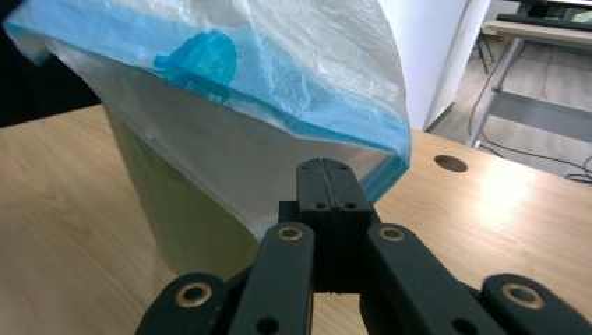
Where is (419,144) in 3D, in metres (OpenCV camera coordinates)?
(0.212, -0.039, 0.516)

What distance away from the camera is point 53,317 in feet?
0.745

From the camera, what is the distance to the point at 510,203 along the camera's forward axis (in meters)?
0.394

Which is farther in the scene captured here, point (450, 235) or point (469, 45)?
point (469, 45)

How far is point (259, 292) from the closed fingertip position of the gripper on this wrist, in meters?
0.064

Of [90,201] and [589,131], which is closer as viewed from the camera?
[90,201]

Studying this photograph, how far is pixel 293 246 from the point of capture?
0.215 feet

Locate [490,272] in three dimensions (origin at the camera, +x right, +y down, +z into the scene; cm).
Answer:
(19.2, 10.4, 29.5)

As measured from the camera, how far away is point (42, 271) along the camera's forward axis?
25.7 centimetres

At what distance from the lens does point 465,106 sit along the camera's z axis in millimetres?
2444

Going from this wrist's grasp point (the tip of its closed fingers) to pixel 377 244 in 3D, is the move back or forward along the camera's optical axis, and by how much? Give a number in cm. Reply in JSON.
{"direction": "back", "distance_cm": 4.6}

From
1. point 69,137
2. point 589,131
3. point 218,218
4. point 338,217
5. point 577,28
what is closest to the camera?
point 338,217

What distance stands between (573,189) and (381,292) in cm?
53.2

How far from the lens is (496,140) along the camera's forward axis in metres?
1.979

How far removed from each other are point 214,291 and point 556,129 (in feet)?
6.580

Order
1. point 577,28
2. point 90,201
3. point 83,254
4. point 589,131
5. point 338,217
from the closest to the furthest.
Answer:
point 338,217, point 83,254, point 90,201, point 577,28, point 589,131

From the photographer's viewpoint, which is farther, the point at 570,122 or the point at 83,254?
the point at 570,122

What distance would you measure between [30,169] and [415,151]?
1.764ft

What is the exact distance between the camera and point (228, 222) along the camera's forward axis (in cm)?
20.4

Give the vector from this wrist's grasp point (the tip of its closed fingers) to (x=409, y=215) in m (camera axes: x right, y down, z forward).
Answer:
(0.126, 0.051, 0.246)

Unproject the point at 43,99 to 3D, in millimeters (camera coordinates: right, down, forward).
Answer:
(-863, -232, 1035)

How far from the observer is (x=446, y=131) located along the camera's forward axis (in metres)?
2.016

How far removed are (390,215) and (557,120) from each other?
5.572 feet

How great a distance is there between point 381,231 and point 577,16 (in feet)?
6.288

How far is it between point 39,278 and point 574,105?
11.621 feet

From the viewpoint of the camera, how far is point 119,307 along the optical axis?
0.237 metres

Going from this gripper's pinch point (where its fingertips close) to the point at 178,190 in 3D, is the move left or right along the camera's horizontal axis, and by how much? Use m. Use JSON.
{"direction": "left", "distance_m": 0.083}
